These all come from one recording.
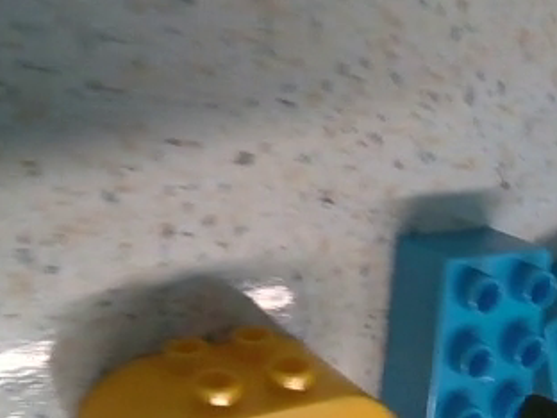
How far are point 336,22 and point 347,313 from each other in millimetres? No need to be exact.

70 mm

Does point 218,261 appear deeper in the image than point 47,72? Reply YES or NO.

YES

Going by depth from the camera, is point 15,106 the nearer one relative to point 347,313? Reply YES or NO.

YES

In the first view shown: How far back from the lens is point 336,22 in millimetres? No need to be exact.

156 mm

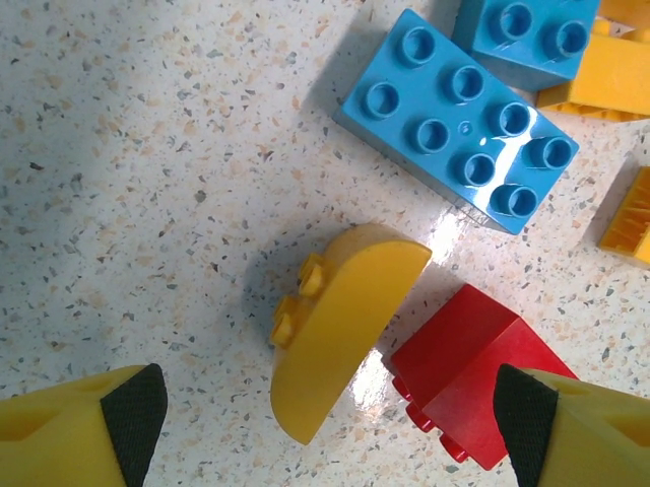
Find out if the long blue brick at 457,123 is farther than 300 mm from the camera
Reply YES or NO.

NO

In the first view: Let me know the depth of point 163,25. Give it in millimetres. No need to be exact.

137 mm

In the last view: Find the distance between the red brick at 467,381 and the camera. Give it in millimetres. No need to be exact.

113 mm

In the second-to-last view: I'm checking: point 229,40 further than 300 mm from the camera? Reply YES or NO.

NO

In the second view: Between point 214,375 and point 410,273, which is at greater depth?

point 214,375

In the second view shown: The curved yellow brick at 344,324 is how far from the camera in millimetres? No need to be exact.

102 mm

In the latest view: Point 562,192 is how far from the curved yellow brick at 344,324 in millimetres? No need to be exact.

91 mm

